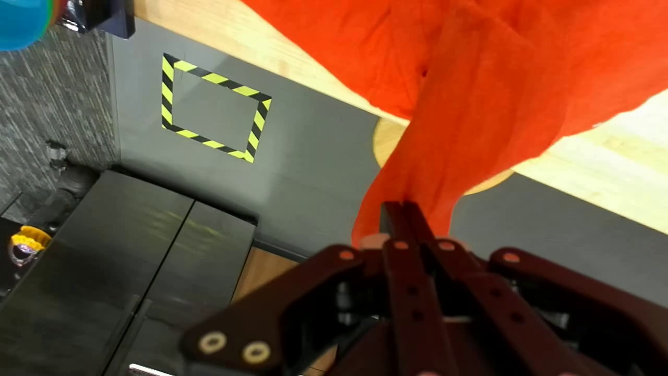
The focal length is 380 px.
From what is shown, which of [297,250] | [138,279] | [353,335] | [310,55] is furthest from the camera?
[297,250]

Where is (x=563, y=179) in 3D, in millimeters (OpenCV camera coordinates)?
(263, -10, 440)

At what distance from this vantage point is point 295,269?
11.0 centimetres

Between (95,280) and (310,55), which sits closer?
(310,55)

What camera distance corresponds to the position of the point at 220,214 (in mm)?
2220

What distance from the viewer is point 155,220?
80.74 inches

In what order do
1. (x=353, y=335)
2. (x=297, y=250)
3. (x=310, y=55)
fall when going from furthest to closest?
(x=297, y=250) > (x=310, y=55) > (x=353, y=335)

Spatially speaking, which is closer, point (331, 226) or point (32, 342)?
point (32, 342)

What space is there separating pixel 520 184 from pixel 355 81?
4.610ft

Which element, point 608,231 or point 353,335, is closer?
point 353,335

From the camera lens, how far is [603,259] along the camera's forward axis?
1.817 meters

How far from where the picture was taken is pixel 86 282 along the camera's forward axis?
1.778 metres

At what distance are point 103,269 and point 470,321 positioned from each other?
210.7 cm

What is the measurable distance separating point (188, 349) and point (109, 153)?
2422 millimetres

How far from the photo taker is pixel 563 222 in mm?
1686

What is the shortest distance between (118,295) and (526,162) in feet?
6.272

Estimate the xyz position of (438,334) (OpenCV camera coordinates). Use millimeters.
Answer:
(21, 30, 78)

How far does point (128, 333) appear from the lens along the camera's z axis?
1729mm

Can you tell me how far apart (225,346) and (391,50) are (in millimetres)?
325

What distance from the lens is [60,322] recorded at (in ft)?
5.456

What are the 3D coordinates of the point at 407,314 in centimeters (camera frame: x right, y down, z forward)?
(1.6, 2.9, 8.7)

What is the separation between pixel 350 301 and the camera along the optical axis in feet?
0.396

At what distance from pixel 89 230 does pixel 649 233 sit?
2.585 m
